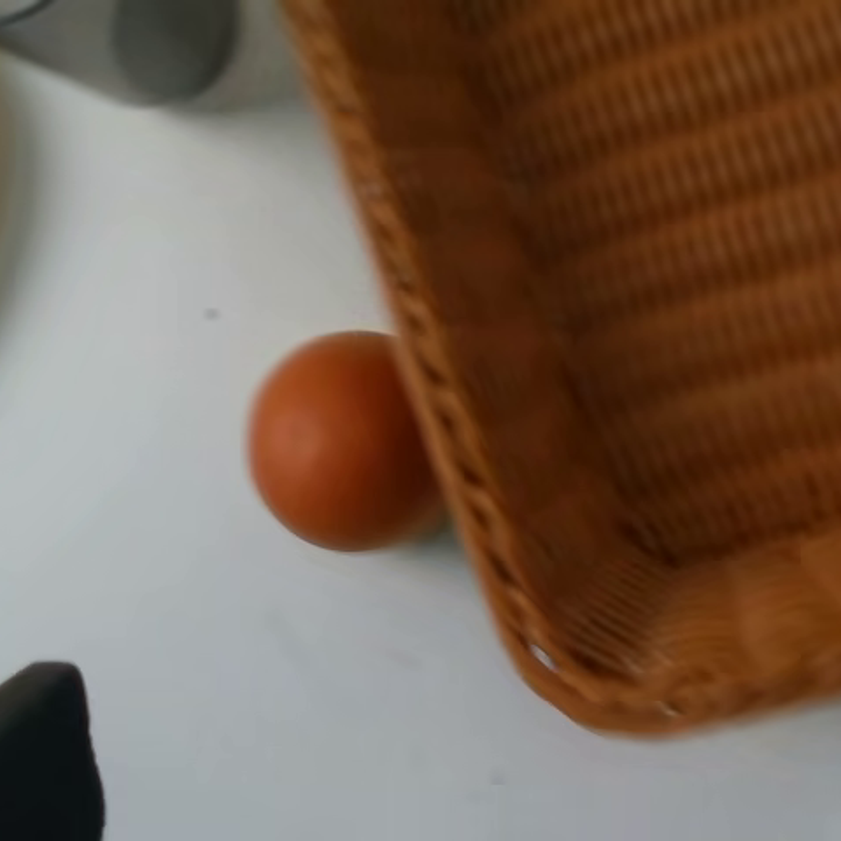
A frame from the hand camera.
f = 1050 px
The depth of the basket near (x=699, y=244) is 32 cm.
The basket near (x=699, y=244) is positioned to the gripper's right.
